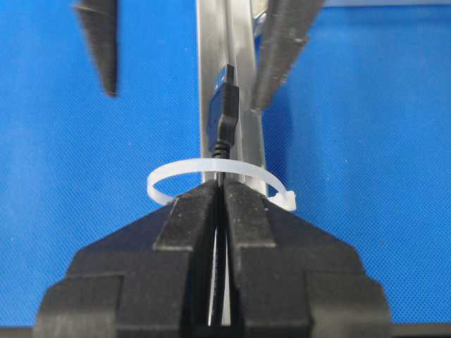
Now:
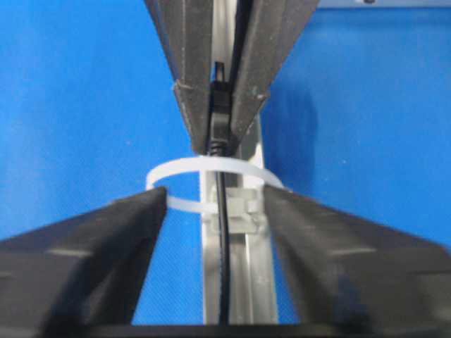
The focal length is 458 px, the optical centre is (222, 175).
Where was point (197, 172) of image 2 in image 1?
[199, 173]
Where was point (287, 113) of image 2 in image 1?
[288, 113]
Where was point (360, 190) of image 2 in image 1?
[361, 190]
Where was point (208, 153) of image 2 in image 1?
[212, 154]
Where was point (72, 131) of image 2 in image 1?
[73, 132]
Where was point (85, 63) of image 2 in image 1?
[85, 63]
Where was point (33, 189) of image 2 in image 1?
[35, 191]
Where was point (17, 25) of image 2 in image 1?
[16, 25]
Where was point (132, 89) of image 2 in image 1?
[133, 90]
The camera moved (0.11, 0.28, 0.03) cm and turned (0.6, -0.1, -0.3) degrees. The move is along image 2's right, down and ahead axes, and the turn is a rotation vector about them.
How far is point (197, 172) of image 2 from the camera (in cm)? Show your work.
In image 1: (199, 173)
Lens distortion: small
Corrected for the turn = (199, 173) rotated by (-0.6, 0.1, 0.3) degrees = (200, 178)
Disparity in y = 178 − 172 = 6 px, too small to triangulate
Estimated depth ≈ 23.5 cm
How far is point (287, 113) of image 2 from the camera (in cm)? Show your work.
In image 1: (288, 113)
Lens distortion: small
Corrected for the turn = (288, 113) rotated by (-0.6, 0.1, 0.3) degrees = (289, 118)
Disparity in y = 118 − 113 = 5 px, too small to triangulate
Estimated depth ≈ 25.0 cm
